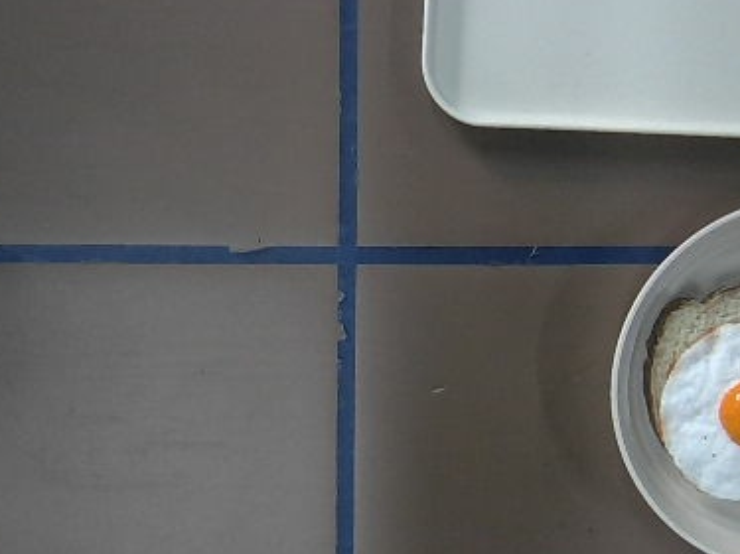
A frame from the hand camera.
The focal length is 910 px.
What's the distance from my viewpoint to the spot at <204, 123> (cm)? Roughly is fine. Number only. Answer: 49
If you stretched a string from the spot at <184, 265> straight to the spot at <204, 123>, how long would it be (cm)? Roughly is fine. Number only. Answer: 8
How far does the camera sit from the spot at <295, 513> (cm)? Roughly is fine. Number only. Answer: 50
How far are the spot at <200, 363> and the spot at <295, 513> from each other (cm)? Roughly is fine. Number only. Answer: 10
